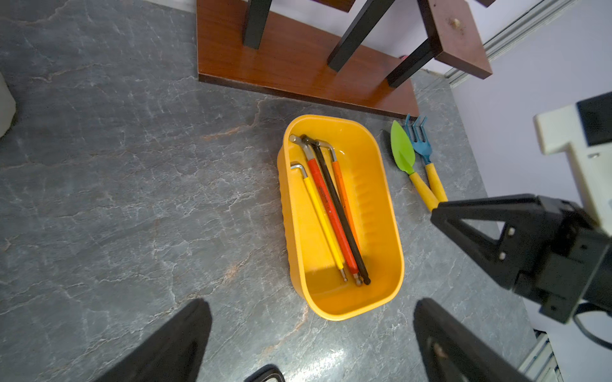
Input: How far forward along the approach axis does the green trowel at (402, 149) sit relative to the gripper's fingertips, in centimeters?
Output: Approximately 38.1 cm
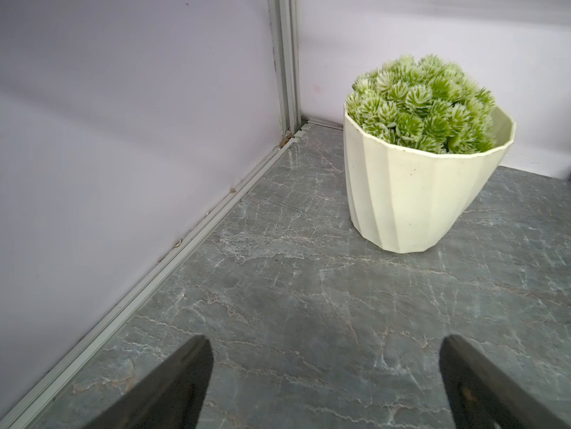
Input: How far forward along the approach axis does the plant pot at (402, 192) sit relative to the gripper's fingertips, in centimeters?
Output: Approximately 10.7 cm
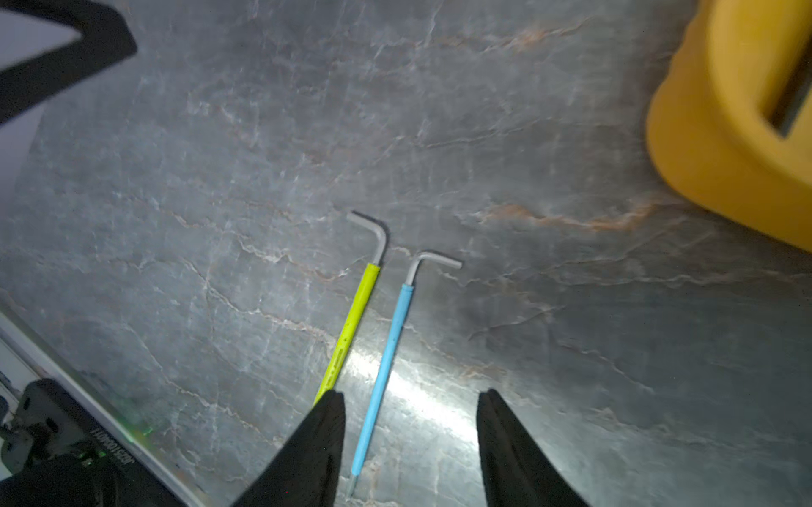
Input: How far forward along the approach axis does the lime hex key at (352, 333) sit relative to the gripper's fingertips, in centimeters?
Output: Approximately 7.3 cm
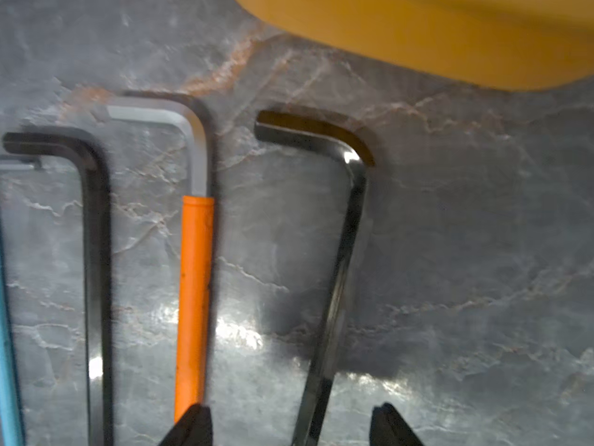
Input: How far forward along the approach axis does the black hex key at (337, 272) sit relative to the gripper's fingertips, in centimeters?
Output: Approximately 4.0 cm
